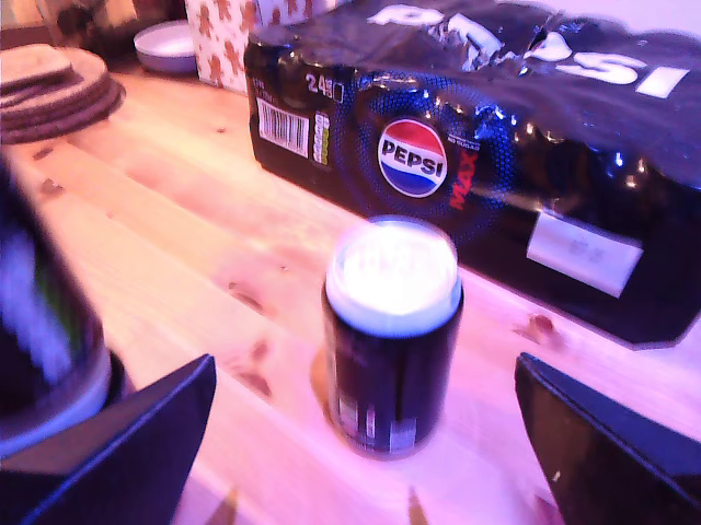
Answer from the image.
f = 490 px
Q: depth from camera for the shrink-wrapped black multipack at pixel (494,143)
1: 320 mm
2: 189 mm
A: 1
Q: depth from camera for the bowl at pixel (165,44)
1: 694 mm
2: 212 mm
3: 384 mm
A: 1
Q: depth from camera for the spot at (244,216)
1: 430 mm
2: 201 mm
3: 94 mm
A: 1
